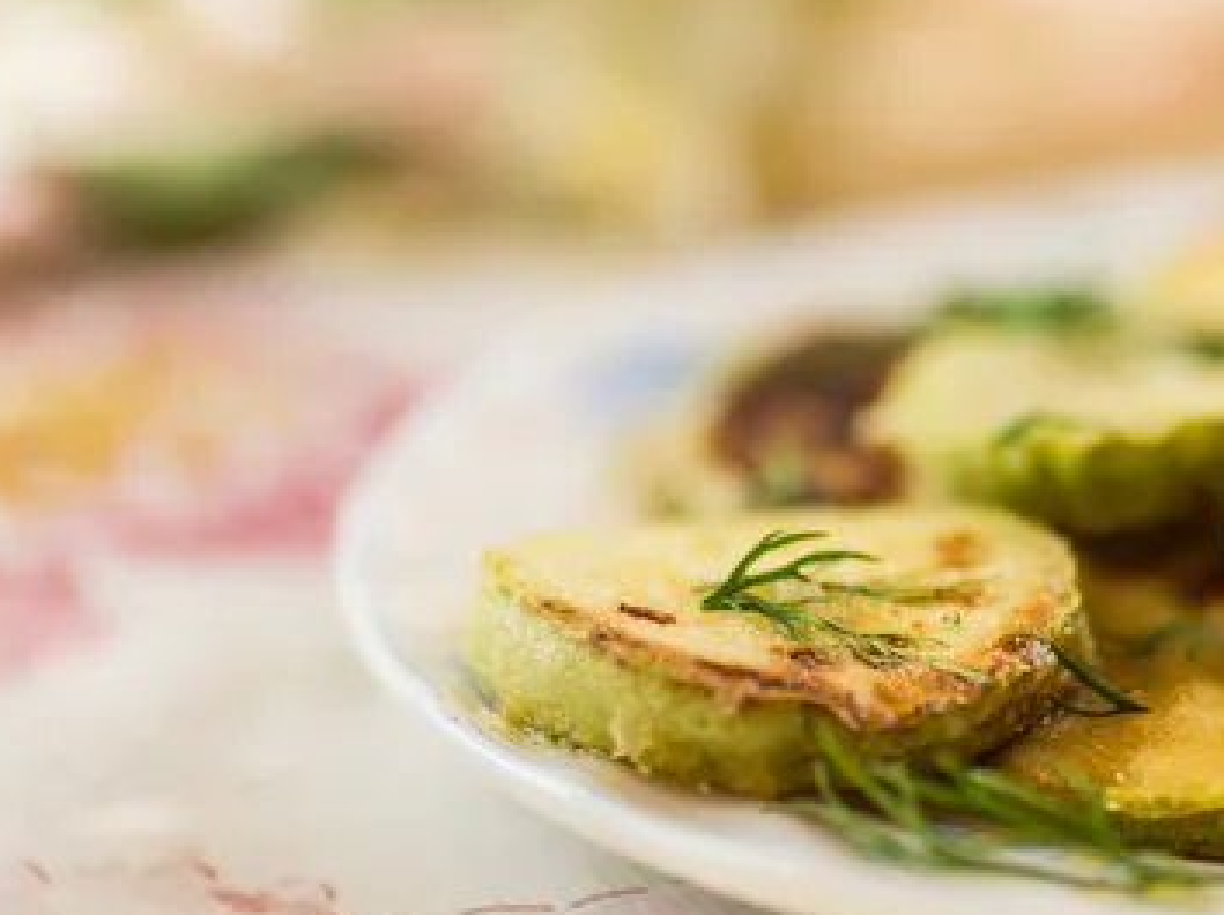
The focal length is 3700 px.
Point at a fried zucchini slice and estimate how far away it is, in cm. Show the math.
Pixel: (781, 660)
Edges: (469, 653), (1080, 625)
Size in the image = sqrt((1080 - 469)^2 + (653 - 625)^2) = 612 px
Real size: about 4.9 cm
Distance from the camera = focal length * real size / size in the image = 3700 * 4.9 / 612 = 29.6 cm
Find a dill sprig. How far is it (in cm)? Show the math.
Pixel: (979, 823)
Edges: (785, 805), (1208, 875)
Size in the image = sqrt((1208 - 785)^2 + (875 - 805)^2) = 429 px
Real size: about 3.3 cm
Distance from the camera = focal length * real size / size in the image = 3700 * 3.3 / 429 = 28.5 cm
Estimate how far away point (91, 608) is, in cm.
38.8
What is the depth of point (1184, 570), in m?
0.329
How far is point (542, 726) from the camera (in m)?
0.301
